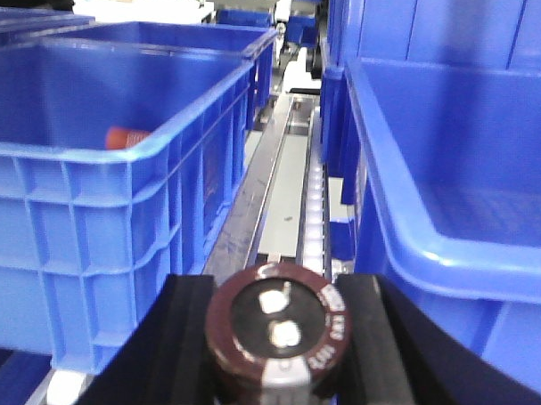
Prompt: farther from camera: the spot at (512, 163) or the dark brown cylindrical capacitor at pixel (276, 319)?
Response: spot at (512, 163)

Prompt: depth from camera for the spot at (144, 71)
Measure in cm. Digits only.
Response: 61.1

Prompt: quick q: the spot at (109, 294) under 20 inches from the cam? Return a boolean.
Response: true

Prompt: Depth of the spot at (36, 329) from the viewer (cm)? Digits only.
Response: 29.3

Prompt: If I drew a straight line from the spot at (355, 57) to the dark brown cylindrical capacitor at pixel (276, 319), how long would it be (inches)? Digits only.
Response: 21.5

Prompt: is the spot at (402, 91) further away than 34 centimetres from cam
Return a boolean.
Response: true

